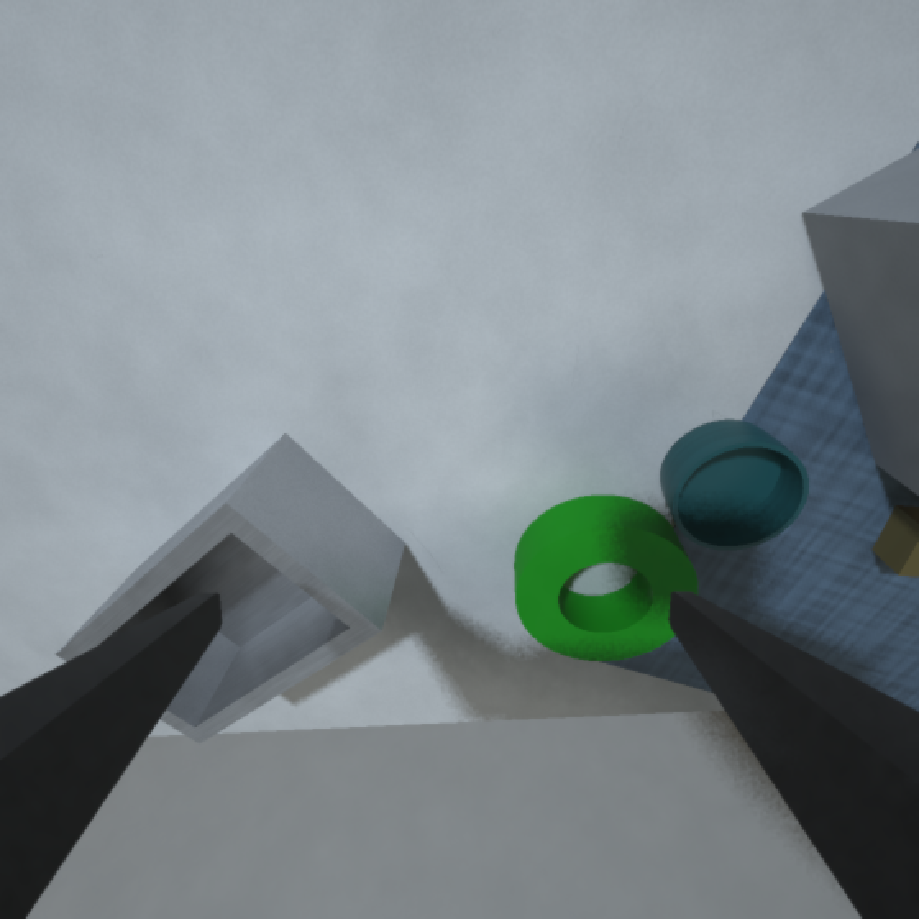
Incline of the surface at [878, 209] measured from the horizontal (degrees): 90
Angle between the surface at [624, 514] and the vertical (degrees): 0
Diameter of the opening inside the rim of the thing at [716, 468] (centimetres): 4
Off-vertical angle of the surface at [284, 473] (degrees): 0
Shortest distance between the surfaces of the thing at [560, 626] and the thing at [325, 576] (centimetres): 4
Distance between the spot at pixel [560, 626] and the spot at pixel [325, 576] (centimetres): 9
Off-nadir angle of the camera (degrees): 29
